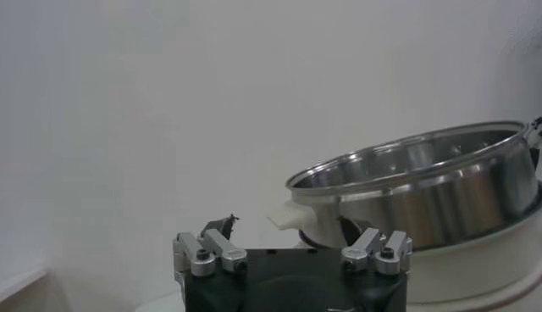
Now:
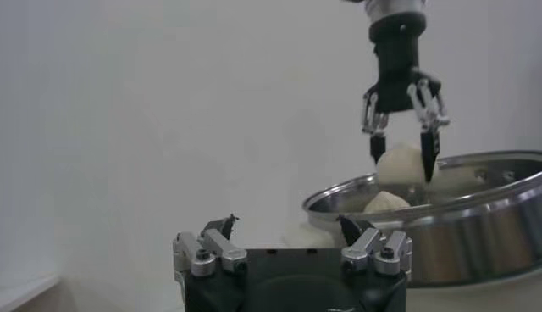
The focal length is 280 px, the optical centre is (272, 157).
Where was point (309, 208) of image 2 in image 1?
[293, 186]
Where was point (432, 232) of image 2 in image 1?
[409, 199]
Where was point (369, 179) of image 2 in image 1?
[352, 157]
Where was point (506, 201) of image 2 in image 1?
[478, 166]
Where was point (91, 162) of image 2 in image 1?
[71, 151]
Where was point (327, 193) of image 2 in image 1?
[311, 172]
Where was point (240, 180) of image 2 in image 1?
[225, 164]
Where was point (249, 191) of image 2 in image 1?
[235, 175]
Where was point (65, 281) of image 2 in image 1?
[54, 274]
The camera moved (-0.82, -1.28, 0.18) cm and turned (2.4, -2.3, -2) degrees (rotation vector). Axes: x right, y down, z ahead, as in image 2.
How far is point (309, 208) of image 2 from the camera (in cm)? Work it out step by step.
In image 1: (293, 186)
Lens distortion: small
Corrected for the turn = (293, 186) rotated by (-2.4, 2.3, 2) degrees = (303, 199)
Disparity in y = 199 - 208 = -9 px, too small to triangulate
Estimated depth ≈ 40.4 cm
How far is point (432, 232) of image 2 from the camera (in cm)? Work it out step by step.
In image 1: (409, 199)
Lens distortion: small
Corrected for the turn = (409, 199) rotated by (-2.4, 2.3, 2) degrees = (423, 217)
Disparity in y = 217 - 232 = -15 px
Pixels from centre = 217 - 157 = 60 px
Depth = (focal length * move down - pixels from centre * move ahead) / disparity = (280 * (-1.28) - 60 * 0.18) / (-15) = (-358.4 - 10.8) / (-15) = -369.2 / (-15) = 24.6 cm
